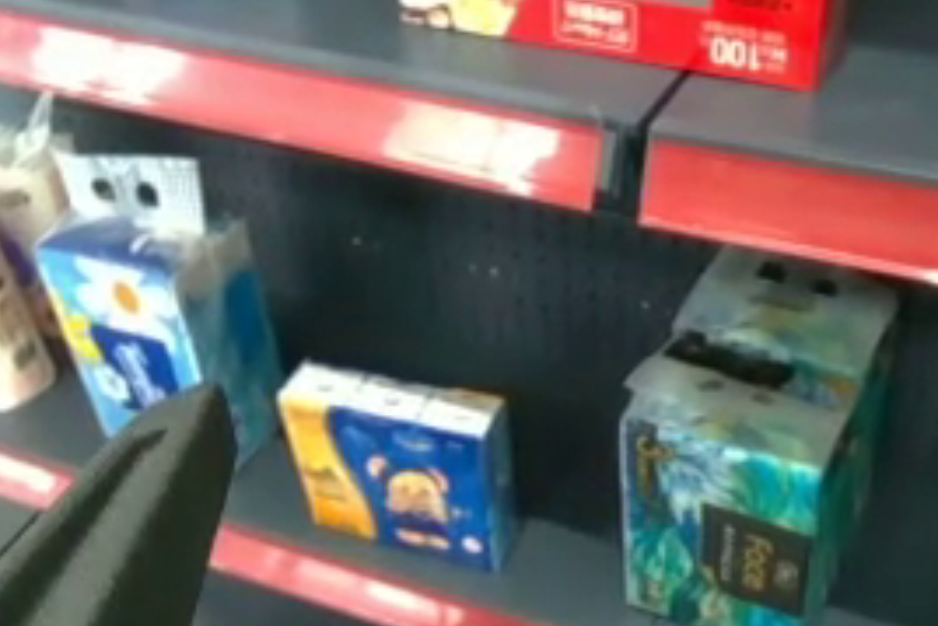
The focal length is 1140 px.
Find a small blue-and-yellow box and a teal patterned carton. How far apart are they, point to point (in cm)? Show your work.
Small blue-and-yellow box: at (393, 463), depth ~ 80.2 cm
Teal patterned carton: at (754, 491), depth ~ 69.9 cm
Offset across the image ~ 24.0 cm
Depth offset = 80.2 - 69.9 = 10.3 cm
Straight-line distance = sqrt(offset across the image**2 + depth offset**2) = sqrt(24.0**2 + 10.3**2) = 26.1 cm
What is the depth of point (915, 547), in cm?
86.6
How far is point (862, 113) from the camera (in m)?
0.55
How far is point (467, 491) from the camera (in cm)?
79.8
